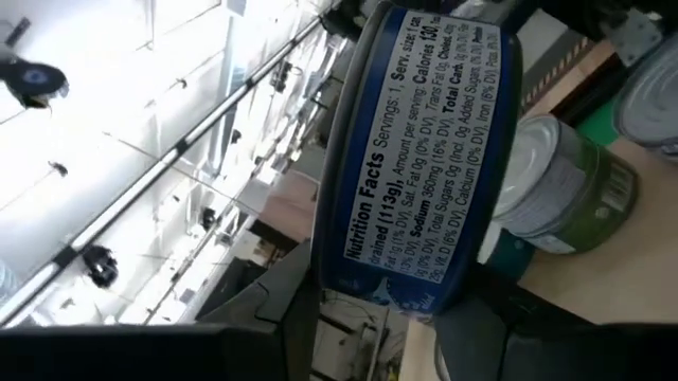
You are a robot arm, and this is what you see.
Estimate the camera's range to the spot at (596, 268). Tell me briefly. Somewhere near 21.0 centimetres.
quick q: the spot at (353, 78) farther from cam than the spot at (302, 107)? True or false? False.
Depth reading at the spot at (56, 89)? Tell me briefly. Roughly 197.0 centimetres from the viewpoint.
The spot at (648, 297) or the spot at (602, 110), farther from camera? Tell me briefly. The spot at (602, 110) is deeper.
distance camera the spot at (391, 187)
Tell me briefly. It's 7.0 centimetres away.
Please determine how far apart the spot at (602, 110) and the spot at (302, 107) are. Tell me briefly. Close to 437.3 centimetres.
